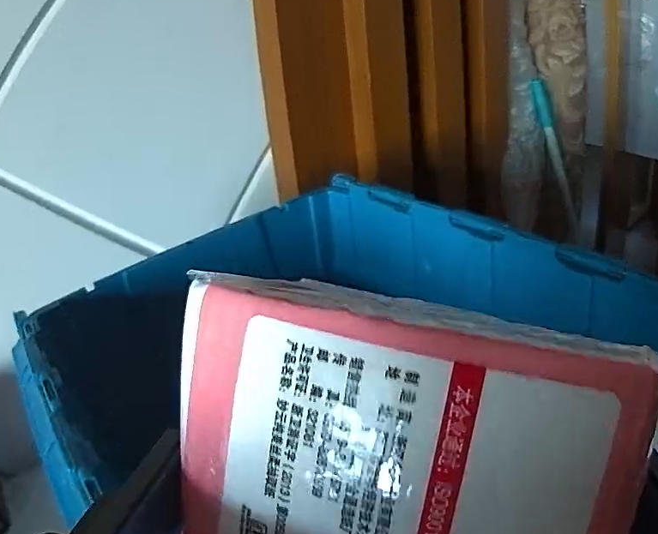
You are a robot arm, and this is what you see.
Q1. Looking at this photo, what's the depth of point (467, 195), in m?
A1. 1.040 meters.

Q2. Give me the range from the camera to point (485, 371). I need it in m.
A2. 0.078 meters.

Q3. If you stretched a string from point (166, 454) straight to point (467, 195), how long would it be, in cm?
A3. 100.8 centimeters.

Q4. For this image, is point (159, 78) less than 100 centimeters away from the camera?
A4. Yes.

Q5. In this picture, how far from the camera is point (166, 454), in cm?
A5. 10.0 centimeters.

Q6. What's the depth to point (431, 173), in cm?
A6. 90.5 centimeters.

